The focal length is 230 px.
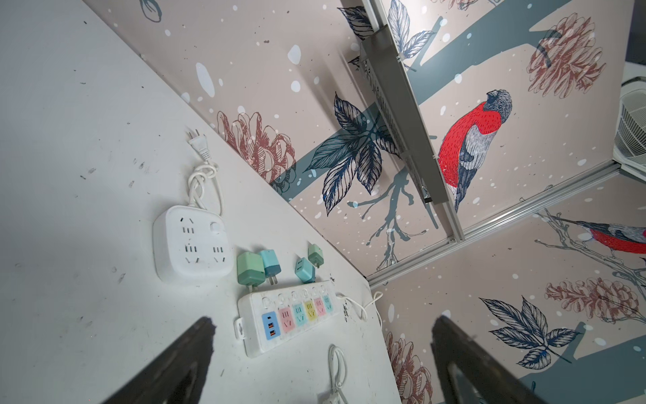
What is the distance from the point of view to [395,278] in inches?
39.26

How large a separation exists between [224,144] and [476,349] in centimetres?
55.9

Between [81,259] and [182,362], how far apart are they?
9.37 inches

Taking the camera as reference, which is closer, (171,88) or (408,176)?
(171,88)

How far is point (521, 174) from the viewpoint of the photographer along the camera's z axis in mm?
783

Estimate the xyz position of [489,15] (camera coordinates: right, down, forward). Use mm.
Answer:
(375, -378, 505)

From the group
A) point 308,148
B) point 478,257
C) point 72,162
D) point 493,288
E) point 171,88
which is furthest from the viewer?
point 478,257

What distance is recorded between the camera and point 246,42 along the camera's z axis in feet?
1.554

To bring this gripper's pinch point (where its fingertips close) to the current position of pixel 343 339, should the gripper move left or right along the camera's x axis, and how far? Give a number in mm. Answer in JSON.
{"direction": "right", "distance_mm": 56}

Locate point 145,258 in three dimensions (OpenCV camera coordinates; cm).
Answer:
(-20.9, 6.9, 27.0)

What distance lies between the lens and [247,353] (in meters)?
0.321

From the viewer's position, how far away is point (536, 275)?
71.4 centimetres

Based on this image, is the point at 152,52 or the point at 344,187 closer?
the point at 152,52

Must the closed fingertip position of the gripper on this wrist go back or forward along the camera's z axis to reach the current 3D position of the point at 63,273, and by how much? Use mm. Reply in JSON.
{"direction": "forward", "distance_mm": 110}

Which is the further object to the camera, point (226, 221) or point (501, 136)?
point (501, 136)

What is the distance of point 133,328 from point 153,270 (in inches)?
2.39

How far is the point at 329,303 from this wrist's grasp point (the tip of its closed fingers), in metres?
0.480

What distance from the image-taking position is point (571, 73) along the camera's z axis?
23.71 inches

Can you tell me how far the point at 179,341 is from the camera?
77mm

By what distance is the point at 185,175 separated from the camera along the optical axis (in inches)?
15.20

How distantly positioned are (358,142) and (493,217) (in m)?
0.646

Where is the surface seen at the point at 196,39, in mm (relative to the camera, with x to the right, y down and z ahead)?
(-252, -296, 458)

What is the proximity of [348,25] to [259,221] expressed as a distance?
1.437 feet

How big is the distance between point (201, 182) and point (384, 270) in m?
0.869

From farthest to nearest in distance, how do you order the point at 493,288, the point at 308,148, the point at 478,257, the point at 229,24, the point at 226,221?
the point at 478,257 → the point at 493,288 → the point at 308,148 → the point at 229,24 → the point at 226,221

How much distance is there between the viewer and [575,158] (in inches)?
30.20

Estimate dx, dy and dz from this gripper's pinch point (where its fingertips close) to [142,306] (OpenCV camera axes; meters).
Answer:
(-0.192, 0.060, 0.150)
